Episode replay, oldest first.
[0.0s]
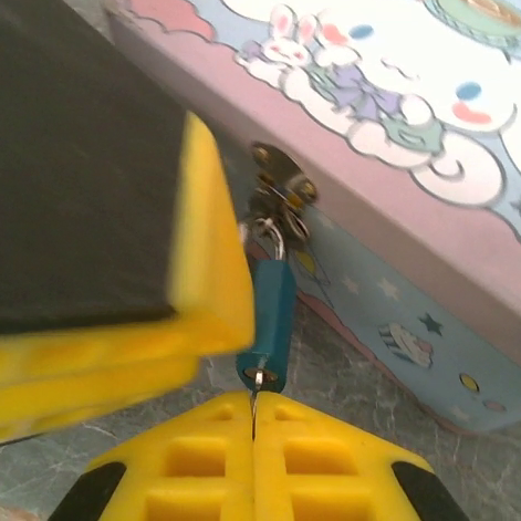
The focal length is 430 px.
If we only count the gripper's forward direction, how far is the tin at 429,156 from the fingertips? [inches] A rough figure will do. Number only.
1
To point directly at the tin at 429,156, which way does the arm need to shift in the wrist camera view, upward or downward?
up
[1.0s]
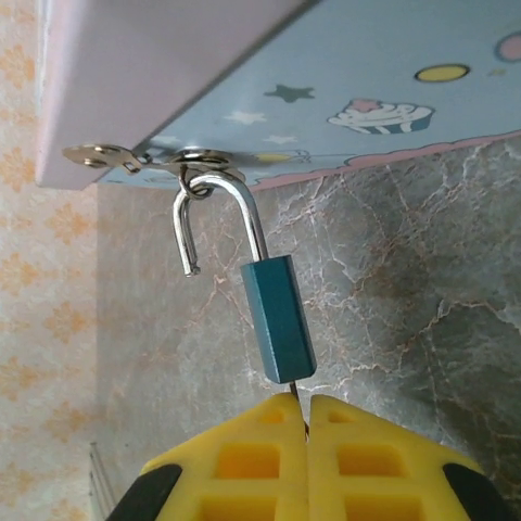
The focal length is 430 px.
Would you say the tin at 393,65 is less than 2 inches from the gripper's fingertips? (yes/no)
no
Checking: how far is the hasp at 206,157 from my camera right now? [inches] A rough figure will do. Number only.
4
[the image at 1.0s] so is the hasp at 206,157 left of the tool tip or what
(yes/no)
yes
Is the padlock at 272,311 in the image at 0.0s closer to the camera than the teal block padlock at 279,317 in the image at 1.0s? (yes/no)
no
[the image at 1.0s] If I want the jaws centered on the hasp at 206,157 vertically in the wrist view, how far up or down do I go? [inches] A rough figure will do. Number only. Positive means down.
-2
